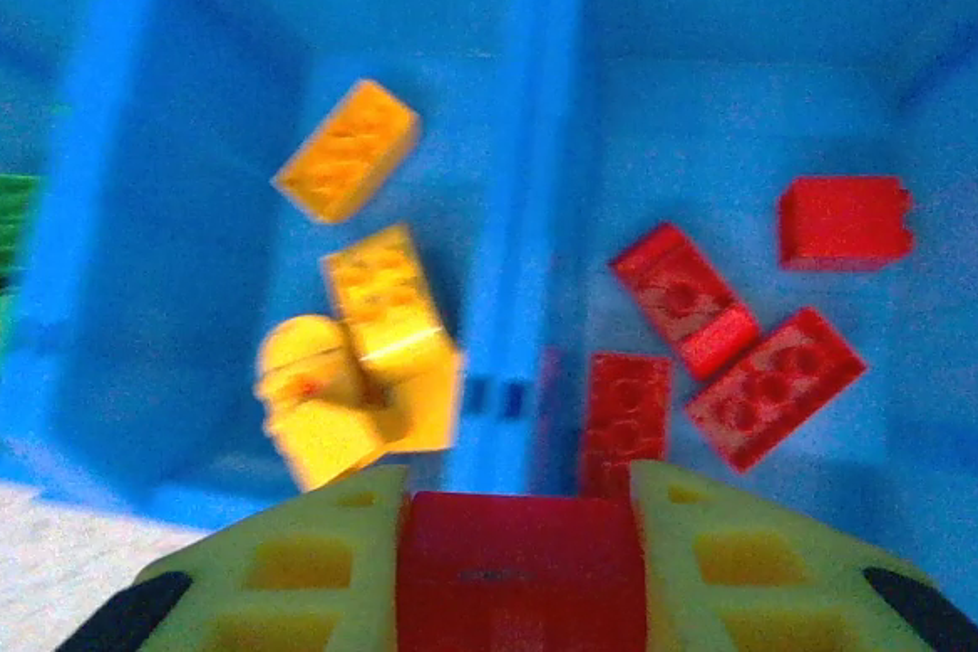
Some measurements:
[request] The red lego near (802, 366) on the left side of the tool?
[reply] No.
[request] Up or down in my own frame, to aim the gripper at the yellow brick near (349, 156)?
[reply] Down.
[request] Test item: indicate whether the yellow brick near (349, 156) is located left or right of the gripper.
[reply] Left.
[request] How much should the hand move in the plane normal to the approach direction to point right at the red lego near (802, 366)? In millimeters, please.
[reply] 110 mm right, 77 mm down.
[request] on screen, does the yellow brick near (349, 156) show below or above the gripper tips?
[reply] Above.
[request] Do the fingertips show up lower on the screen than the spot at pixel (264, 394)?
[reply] Yes.
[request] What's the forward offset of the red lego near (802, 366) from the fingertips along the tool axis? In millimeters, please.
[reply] 140 mm.
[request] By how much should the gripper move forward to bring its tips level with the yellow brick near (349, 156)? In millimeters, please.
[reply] 222 mm.
